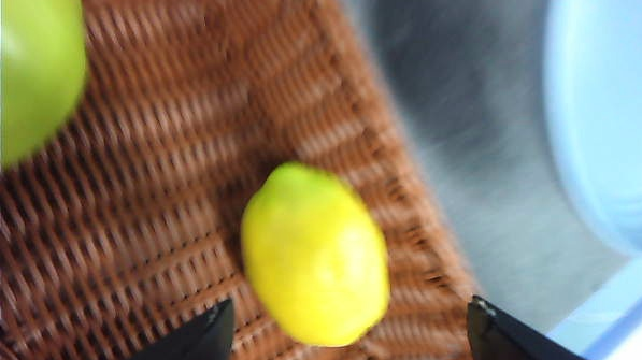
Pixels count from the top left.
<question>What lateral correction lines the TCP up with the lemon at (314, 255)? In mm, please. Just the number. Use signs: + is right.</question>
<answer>-14</answer>
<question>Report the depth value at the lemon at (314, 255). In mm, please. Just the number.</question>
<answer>181</answer>
